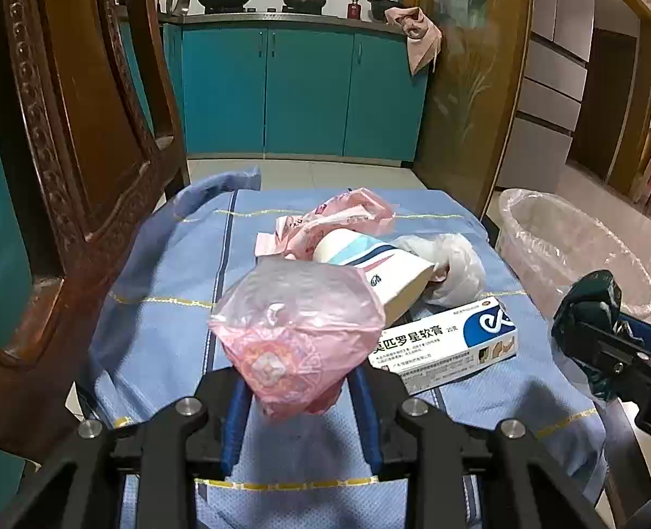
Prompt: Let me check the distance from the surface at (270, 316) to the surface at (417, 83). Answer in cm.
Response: about 178.3 cm

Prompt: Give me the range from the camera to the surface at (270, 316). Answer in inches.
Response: about 3.7 in

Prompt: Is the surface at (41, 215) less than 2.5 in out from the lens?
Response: no

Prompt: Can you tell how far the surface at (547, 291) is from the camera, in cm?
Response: about 29.6 cm

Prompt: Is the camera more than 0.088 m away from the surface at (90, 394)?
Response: yes

